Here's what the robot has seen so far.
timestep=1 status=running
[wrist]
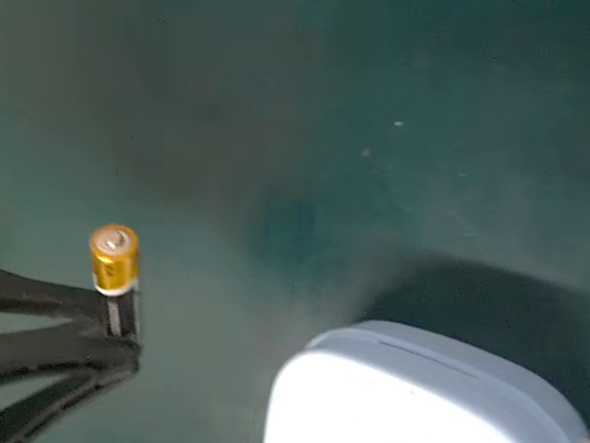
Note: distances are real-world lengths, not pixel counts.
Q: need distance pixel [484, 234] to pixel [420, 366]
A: 4.6 centimetres
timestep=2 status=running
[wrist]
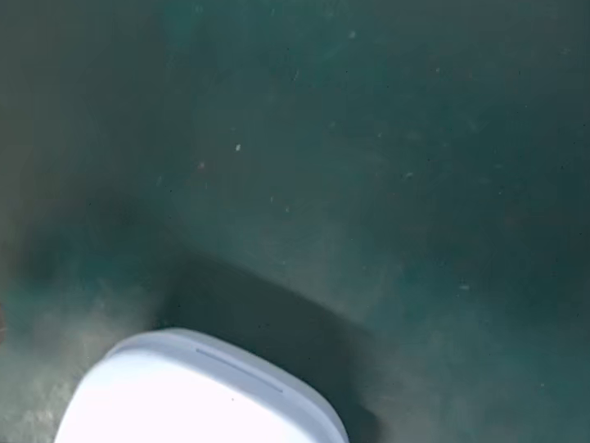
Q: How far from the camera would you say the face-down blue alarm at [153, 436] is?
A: 15.9 centimetres
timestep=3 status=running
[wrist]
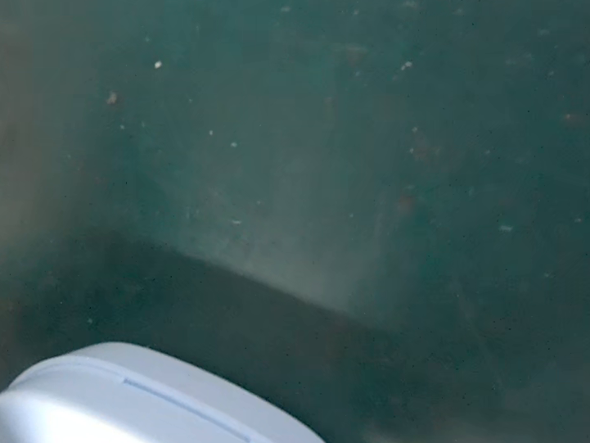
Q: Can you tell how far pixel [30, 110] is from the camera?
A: 14.4 centimetres
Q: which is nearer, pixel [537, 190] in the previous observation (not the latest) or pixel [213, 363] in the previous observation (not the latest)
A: pixel [213, 363] in the previous observation (not the latest)
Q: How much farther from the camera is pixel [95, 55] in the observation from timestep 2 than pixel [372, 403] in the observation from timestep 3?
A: 7.9 centimetres
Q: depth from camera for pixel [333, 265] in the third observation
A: 13.2 centimetres
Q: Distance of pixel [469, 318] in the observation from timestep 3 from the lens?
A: 12.8 centimetres
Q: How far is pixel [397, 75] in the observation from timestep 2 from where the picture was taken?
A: 19.8 centimetres
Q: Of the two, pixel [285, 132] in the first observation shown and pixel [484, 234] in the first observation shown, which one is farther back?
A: pixel [285, 132] in the first observation shown
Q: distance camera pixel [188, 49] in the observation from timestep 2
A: 20.6 centimetres
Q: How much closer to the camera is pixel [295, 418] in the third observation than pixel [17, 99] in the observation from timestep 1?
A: 21.4 centimetres
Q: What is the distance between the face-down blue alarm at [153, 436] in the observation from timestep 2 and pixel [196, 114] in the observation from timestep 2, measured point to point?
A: 10.7 centimetres
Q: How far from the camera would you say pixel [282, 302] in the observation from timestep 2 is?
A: 19.6 centimetres
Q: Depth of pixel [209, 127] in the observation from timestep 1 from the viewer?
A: 24.4 centimetres
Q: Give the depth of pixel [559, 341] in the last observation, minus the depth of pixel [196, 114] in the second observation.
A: -7.9 centimetres
